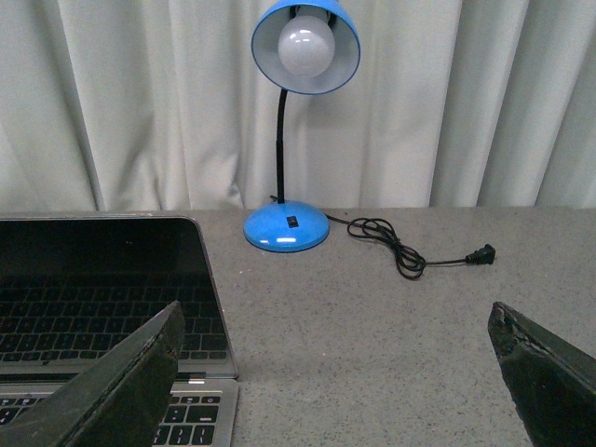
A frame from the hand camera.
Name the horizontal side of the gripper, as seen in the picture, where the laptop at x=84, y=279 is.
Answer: left
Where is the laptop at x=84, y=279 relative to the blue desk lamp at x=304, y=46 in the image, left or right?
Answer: left
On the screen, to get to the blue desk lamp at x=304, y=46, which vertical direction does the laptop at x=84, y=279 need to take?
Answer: up
